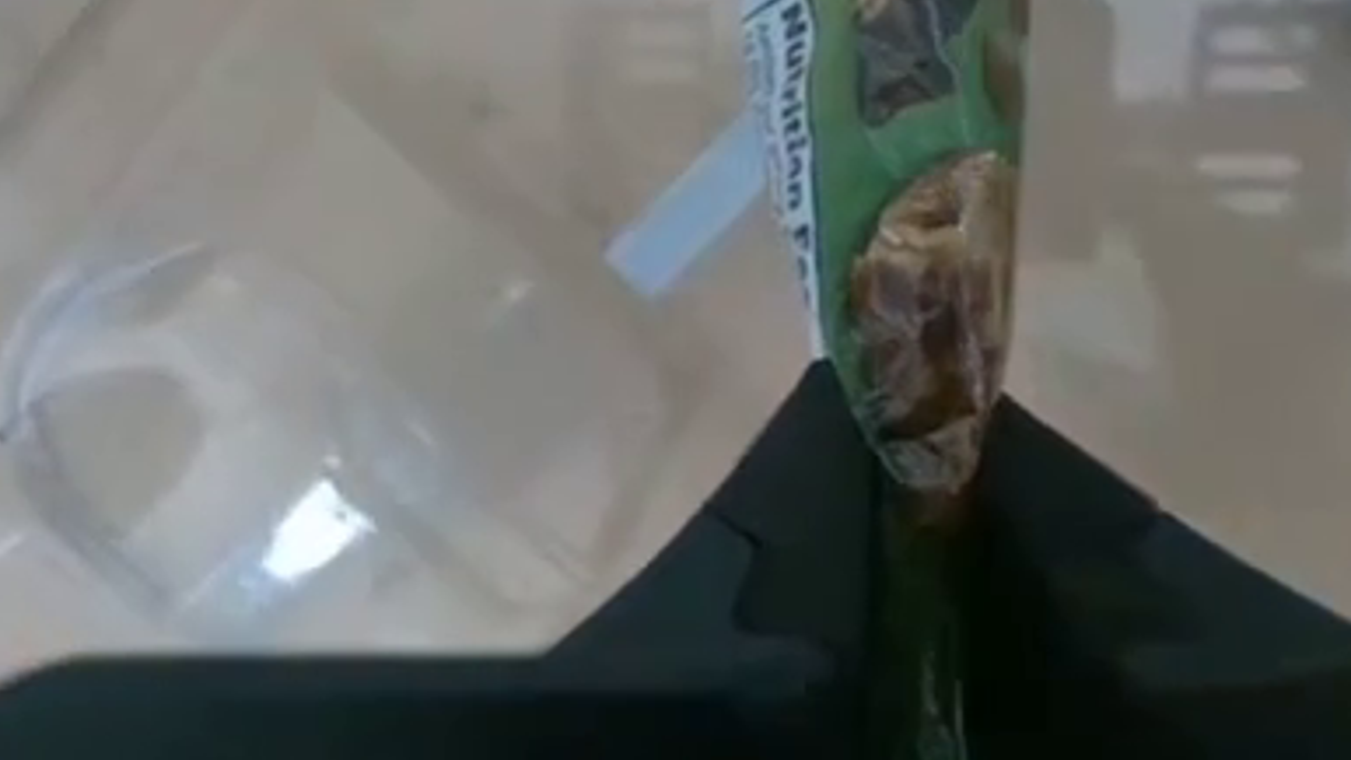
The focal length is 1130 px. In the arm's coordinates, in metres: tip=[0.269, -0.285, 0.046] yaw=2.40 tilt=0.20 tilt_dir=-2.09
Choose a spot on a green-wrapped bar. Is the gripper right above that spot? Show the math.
Green-wrapped bar: at (880, 141)
Where the gripper would land: (849, 307)
Offset right in the image: about -0.001 m
Offset up in the image: about 0.029 m
Image right, in the arm's axes = (cos(yaw), sin(yaw)) = (cos(2.40), sin(2.40)) = (-0.737, 0.675)
Image up, in the arm's axes = (-sin(yaw), cos(yaw)) = (-0.675, -0.737)
Move = offset right * image right + offset up * image up = -0.001 * (-0.737, 0.675) + 0.029 * (-0.675, -0.737) = (-0.019, -0.022) m
New position = tip + move = (0.269, -0.285) + (-0.019, -0.022) = (0.250, -0.307) m
Length of the move = sqrt((-0.019)^2 + (-0.022)^2) = 0.029 m
Lined up (within 0.02 m)? 0.029 >= 0.02, so no
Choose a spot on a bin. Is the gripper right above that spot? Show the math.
Bin: at (246, 316)
Where the gripper would land: (849, 307)
Offset right in the image: about -0.089 m
Offset up in the image: about -0.003 m
Image right, in the arm's axes = (cos(yaw), sin(yaw)) = (cos(2.40), sin(2.40)) = (-0.737, 0.675)
Image up, in the arm's axes = (-sin(yaw), cos(yaw)) = (-0.675, -0.737)
Move = offset right * image right + offset up * image up = -0.089 * (-0.737, 0.675) + (-0.003) * (-0.675, -0.737) = (0.068, -0.058) m
New position = tip + move = (0.269, -0.285) + (0.068, -0.058) = (0.337, -0.343) m
Length of the move = sqrt(0.068^2 + (-0.058)^2) = 0.089 m
Lined up (within 0.02 m)? 0.089 >= 0.02, so no
